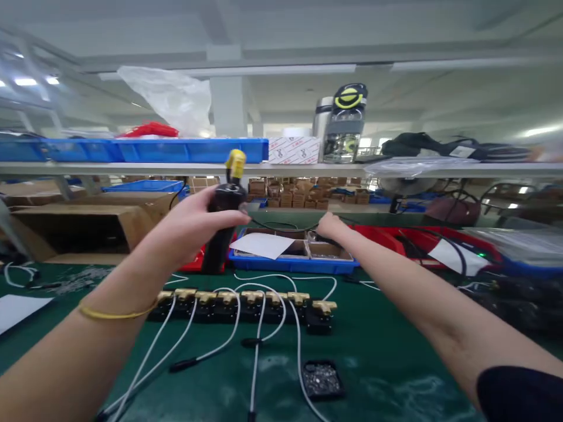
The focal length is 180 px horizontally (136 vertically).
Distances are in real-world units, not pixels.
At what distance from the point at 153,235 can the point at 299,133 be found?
24.08 inches

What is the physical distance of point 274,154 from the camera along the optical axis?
45.6cm

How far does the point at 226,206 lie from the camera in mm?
206

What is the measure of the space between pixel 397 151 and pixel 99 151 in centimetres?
94.3

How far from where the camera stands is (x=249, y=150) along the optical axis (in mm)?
468

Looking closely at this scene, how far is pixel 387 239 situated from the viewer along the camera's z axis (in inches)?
29.28

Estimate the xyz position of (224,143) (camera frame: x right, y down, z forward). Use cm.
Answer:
(-14.5, -22.2, 44.5)

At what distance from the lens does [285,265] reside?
0.627 meters

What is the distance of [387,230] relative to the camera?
77.7 cm

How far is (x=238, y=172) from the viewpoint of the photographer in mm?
206

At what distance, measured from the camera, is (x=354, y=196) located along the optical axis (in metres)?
4.212

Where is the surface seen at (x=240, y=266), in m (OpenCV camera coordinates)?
(-0.142, 0.252, 0.615)

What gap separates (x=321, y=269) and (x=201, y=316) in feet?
1.296

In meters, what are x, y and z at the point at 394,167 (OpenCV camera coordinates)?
(0.273, -0.141, 0.487)

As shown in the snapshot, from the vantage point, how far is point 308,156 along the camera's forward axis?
461 millimetres

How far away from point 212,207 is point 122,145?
1.581 ft

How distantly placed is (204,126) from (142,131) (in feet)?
0.568
